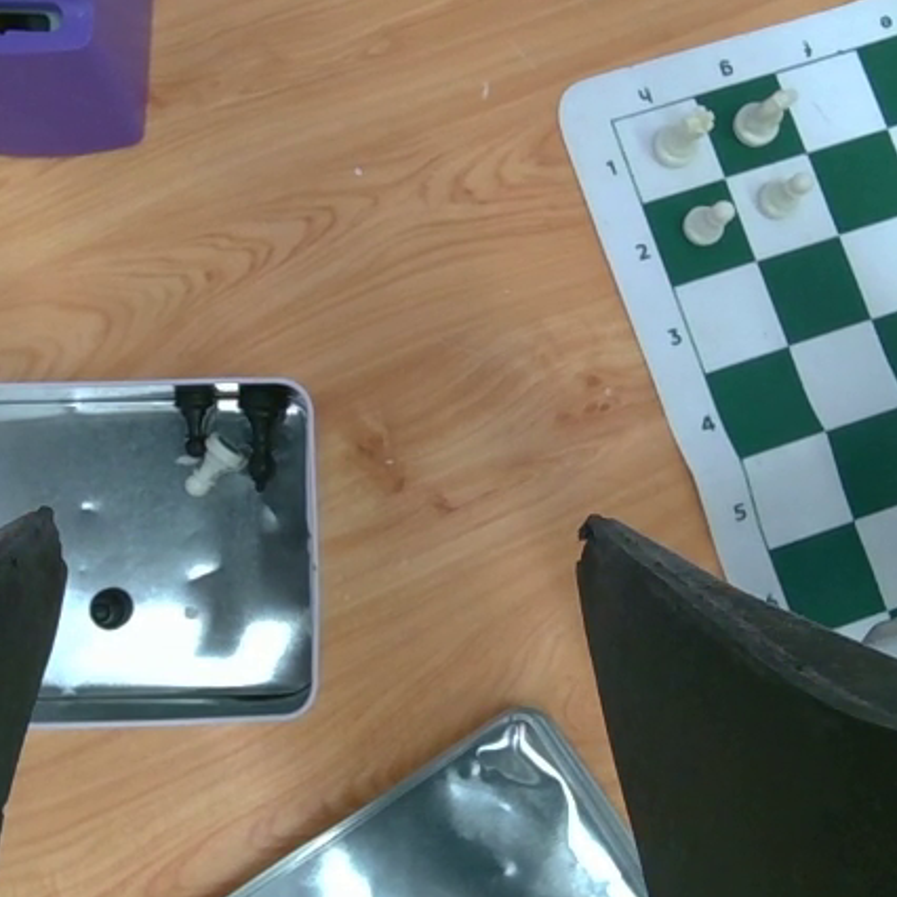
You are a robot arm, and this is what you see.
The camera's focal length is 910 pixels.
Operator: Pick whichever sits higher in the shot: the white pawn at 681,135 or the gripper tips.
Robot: the white pawn at 681,135
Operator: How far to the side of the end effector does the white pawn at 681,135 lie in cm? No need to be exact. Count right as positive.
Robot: 14
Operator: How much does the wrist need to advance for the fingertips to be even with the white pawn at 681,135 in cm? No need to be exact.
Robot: 24
